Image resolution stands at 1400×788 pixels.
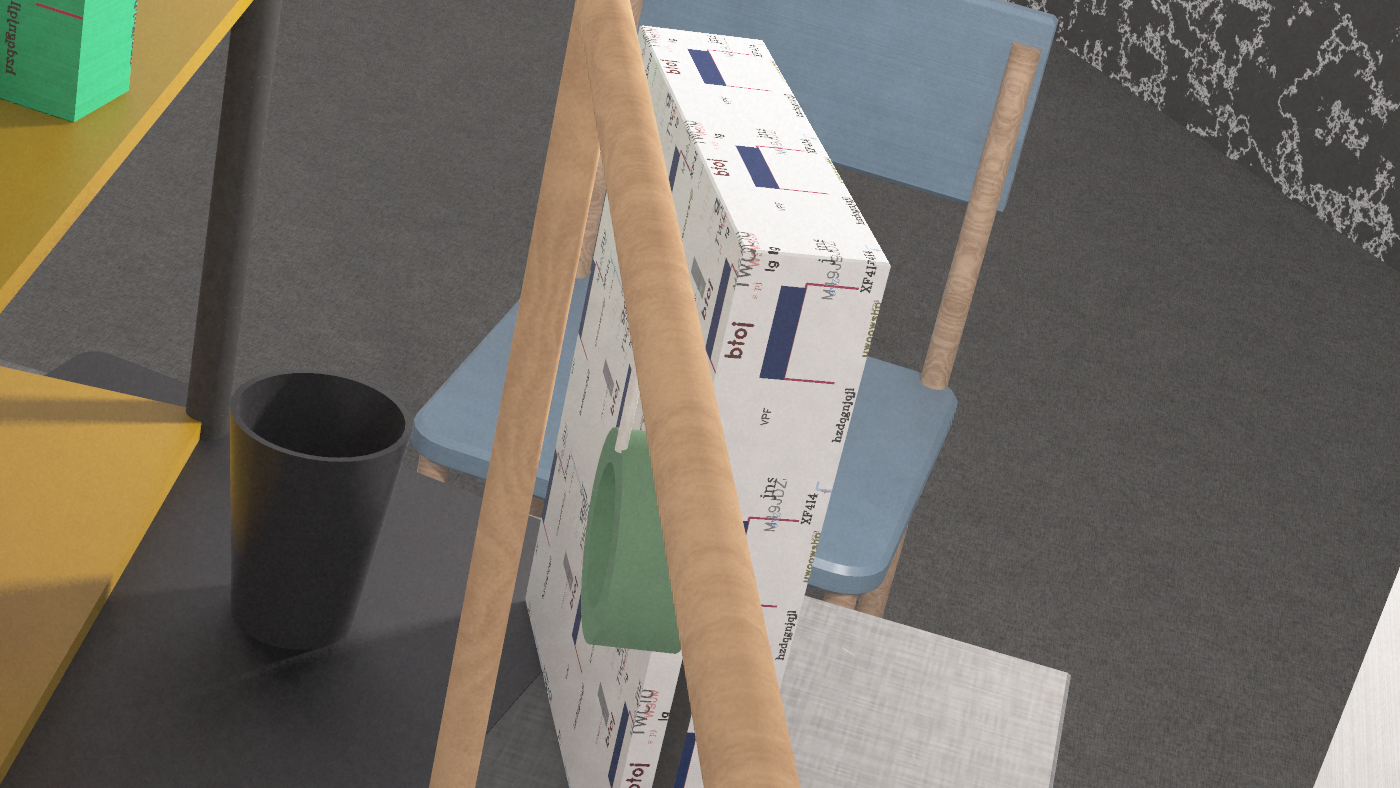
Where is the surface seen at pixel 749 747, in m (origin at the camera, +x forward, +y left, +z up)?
(0.359, -0.007, -0.051)

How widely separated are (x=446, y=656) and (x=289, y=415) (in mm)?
120

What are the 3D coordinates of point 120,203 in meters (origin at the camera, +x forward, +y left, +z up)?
(3.494, 0.816, 0.268)

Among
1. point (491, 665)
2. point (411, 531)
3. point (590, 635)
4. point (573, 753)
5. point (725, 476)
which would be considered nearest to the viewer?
point (725, 476)

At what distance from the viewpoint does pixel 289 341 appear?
323.9 centimetres

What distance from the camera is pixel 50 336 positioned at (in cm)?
312.5

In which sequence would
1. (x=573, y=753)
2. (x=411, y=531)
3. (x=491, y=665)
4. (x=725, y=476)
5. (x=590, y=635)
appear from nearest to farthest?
(x=725, y=476), (x=590, y=635), (x=491, y=665), (x=573, y=753), (x=411, y=531)

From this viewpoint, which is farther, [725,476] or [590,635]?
[590,635]

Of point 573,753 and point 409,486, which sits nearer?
point 573,753

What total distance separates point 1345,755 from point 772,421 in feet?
1.272

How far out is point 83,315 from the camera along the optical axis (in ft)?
10.464

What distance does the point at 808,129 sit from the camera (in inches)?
35.36

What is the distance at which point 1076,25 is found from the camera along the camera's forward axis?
492.6 cm

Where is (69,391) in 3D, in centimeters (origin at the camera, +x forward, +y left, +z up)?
(114.4, 29.1, 0.1)

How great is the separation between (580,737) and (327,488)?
0.139m

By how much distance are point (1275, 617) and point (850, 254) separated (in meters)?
2.434

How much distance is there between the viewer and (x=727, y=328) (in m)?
0.808

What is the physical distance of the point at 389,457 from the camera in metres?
0.981

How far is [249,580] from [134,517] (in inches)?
3.38

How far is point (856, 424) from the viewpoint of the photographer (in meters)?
2.350

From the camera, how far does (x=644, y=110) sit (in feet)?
1.873

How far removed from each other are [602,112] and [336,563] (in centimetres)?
46.1

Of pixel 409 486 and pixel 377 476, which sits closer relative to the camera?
pixel 377 476
